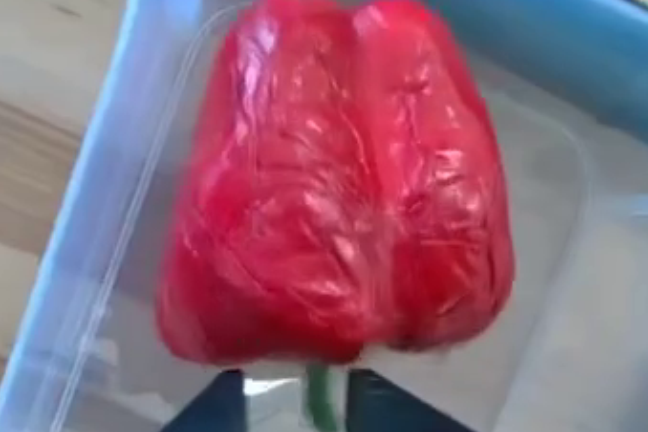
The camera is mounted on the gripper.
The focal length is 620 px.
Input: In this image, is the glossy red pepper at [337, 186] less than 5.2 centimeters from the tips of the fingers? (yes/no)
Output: yes
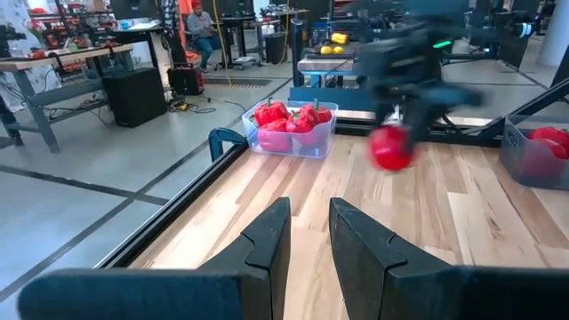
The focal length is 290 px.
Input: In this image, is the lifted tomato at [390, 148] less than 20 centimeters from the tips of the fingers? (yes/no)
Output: no
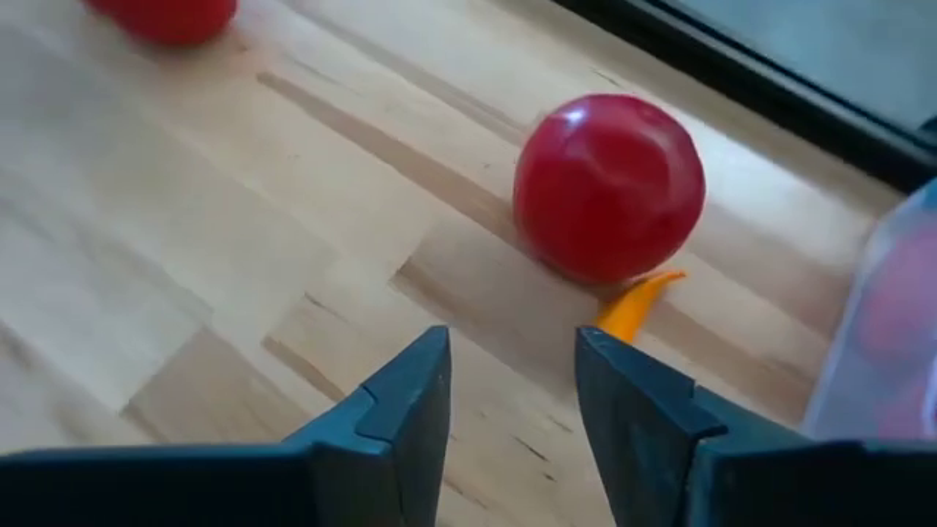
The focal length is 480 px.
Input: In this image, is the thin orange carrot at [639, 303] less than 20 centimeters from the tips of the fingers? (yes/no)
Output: yes
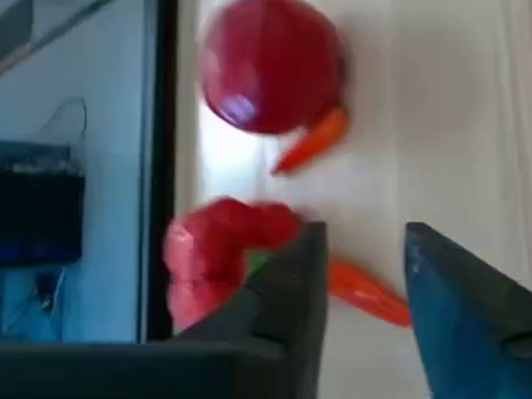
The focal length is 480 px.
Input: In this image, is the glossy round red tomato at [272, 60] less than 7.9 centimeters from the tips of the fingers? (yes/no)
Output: no
